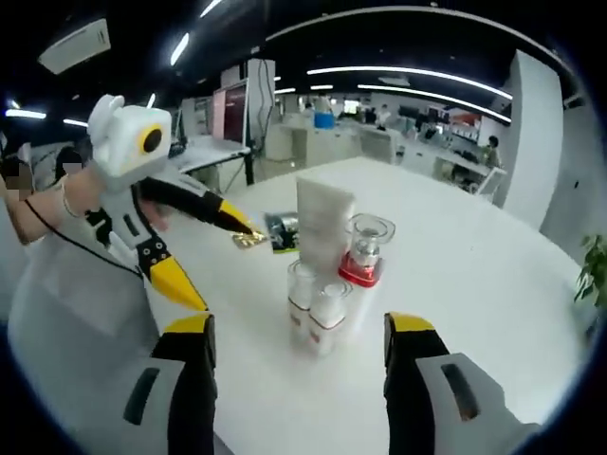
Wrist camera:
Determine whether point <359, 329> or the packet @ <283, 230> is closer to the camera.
point <359, 329>
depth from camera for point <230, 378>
about 179 millimetres
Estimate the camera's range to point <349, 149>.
about 2398 millimetres
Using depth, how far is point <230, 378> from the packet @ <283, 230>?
about 320 millimetres
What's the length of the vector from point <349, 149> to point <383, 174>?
about 1752 millimetres
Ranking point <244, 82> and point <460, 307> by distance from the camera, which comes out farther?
point <244, 82>
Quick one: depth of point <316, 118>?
about 2813 millimetres
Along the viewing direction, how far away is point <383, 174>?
about 848 millimetres
